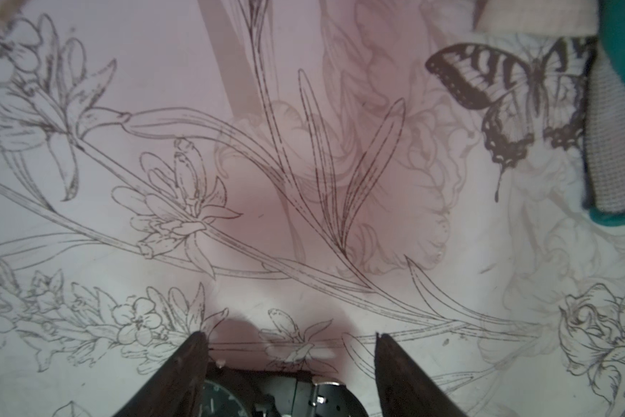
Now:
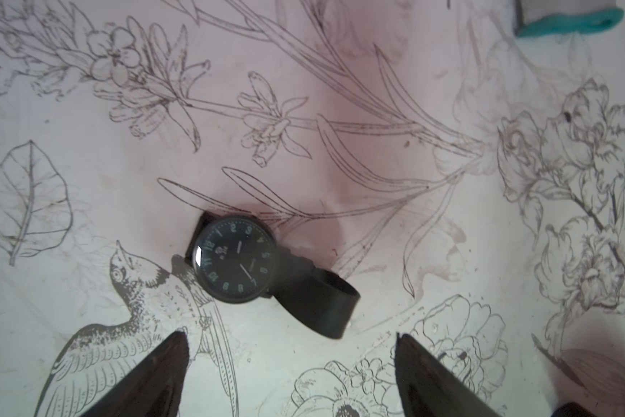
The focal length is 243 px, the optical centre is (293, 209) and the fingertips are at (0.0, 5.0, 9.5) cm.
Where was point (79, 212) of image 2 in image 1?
out of view
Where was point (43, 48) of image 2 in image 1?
[74, 328]
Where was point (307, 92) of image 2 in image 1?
[331, 315]
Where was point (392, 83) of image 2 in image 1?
[427, 288]
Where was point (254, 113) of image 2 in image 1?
[276, 343]
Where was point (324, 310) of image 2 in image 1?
out of view
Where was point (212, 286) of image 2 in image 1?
out of view
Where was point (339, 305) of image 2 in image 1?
out of view
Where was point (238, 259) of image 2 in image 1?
out of view
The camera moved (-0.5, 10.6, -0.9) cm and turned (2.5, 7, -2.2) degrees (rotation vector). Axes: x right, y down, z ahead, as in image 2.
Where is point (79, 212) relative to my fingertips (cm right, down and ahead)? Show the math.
In image 1: out of view, so can't triangulate
Estimated depth ≈ 10.7 cm
Right of the camera = (x - centre x) * depth / focal length = (79 - 293) * 10.7 / 243 = -9.4 cm
Down from the camera = (y - centre y) * depth / focal length = (212 - 209) * 10.7 / 243 = 0.1 cm
From the fingertips = (right, down, depth) - fingertips = (-9.4, 0.1, 10.7) - (0.0, 5.0, 9.5) = (-9.4, -4.9, 1.2) cm
Between the fingers? no
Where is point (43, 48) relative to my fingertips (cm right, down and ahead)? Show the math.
In image 1: (74, 328)
Lens distortion: small
Without the rotation = (74, 328) rotated by (-2.5, -7, 2.2) degrees = (1, 348)
Disparity in y = 348 - 48 = 300 px
Pixels from centre = 348 - 209 = 139 px
Depth = (focal length * move down - pixels from centre * move ahead) / disparity = (243 * 10.6 - 139 * (-0.9)) / 300 = (2575.8 - (-125.1)) / 300 = 2700.9 / 300 = 9.0 cm
Right of the camera ≈ -9.3 cm
Down from the camera ≈ -5.6 cm
From the fingertips = (right, down, depth) - fingertips = (-9.3, -5.6, 9.0) - (0.0, 5.0, 9.5) = (-9.3, -10.6, -0.5) cm
Between the fingers? no
